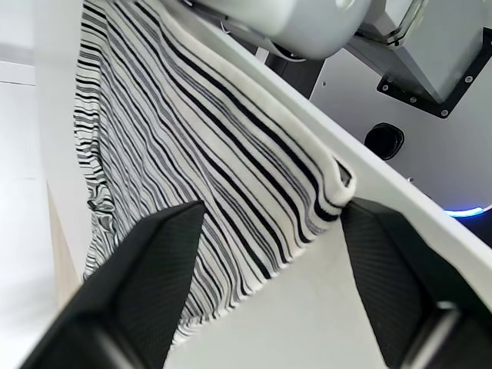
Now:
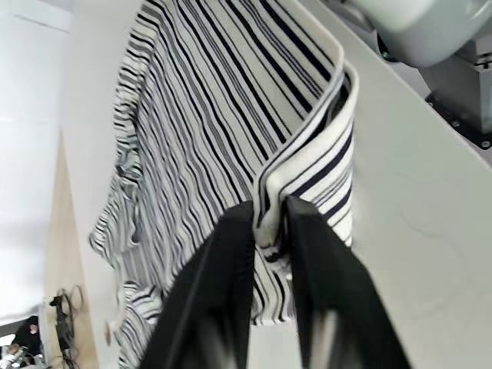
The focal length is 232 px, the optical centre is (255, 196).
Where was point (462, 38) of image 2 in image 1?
[347, 27]
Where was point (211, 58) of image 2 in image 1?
[141, 88]
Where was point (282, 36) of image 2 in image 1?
[179, 57]
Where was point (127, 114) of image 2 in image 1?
[89, 151]
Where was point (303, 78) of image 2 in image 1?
[198, 88]
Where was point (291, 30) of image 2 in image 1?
[184, 51]
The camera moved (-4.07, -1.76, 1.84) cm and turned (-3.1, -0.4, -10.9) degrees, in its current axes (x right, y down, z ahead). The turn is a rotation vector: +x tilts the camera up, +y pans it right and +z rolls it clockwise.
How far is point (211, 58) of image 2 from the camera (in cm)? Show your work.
Match in image 1: (141, 88)
Lens distortion: small
Corrected for the turn = (141, 88) rotated by (3.1, 0.4, 10.9) degrees = (164, 53)
Shift in x = 164 − 211 = -47 px
Pixels from centre = 164 − 255 = -91 px
Depth = (focal length × move right − pixels from centre × move ahead) / shift = (232 × (-4.07) − (-91) × 1.84) / (-47) = (-944.24 − (-167.44)) / (-47) = -776.8 / (-47) = 16.5 cm
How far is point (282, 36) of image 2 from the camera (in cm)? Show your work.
Match in image 1: (179, 57)
Lens distortion: small
Corrected for the turn = (179, 57) rotated by (3.1, 0.4, 10.9) degrees = (208, 27)
Shift in x = 208 − 282 = -74 px
Pixels from centre = 208 − 255 = -47 px
Depth = (focal length × move right − pixels from centre × move ahead) / shift = (232 × (-4.07) − (-47) × 1.84) / (-74) = (-944.24 − (-86.48)) / (-74) = -857.76 / (-74) = 11.6 cm
